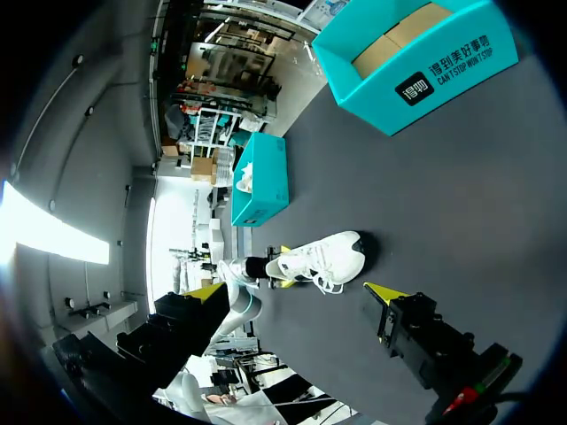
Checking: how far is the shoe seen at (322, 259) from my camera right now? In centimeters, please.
Roughly 36.9 cm.
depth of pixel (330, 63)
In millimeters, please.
That's 296 mm.
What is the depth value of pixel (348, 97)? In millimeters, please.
224 mm, roughly.
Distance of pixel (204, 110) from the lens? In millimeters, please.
I'd say 2659 mm.
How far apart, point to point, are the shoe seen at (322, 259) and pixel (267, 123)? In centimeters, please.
The distance is about 366.9 cm.
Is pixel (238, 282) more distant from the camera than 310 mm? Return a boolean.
True
